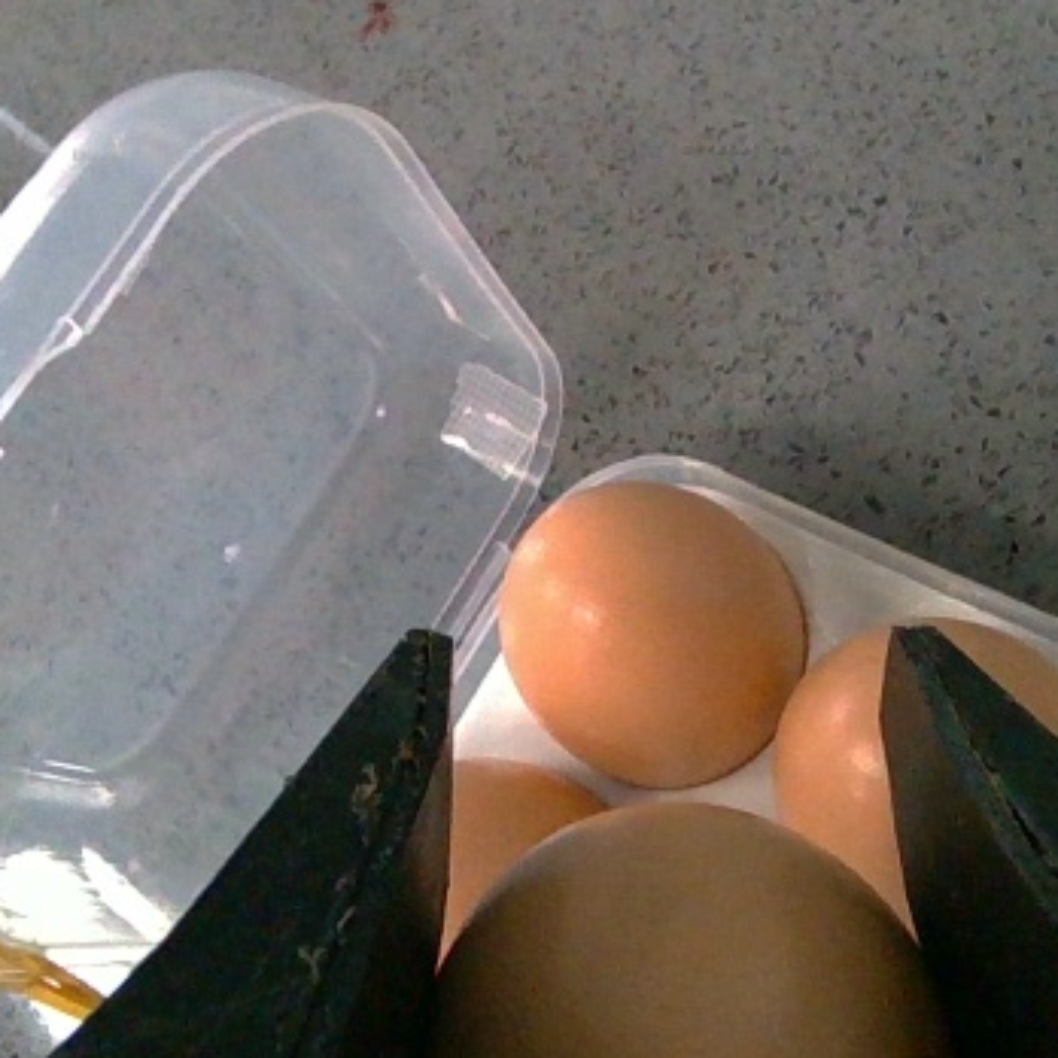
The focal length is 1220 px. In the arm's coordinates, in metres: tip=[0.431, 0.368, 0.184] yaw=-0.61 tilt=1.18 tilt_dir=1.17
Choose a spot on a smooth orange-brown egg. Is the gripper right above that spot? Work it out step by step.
Smooth orange-brown egg: pixel (691, 965)
Where the gripper would land: (796, 815)
Error right in the image ≈ 0.007 m, after correcting for the viewing angle (in raw pixels, the point is left of the landing spot)
Error up in the image ≈ -0.024 m
Image right, in the arm's axes = (cos(yaw), sin(yaw)) = (cos(-0.61), sin(-0.61)) = (0.820, -0.573)
Image up, in the arm's axes = (-sin(yaw), cos(yaw)) = (0.573, 0.820)
Move = error right × image right + error up × image up = 0.007 × (0.820, -0.573) + (-0.024) × (0.573, 0.820) = (-0.008, -0.024) m
Goal = tip + move = (0.431, 0.368) + (-0.008, -0.024) = (0.423, 0.344) m
Length of the move = √((-0.008)² + (-0.024)²) = 0.025 m
Lined up (within 0.02 m)? 0.025 ≥ 0.02, so no
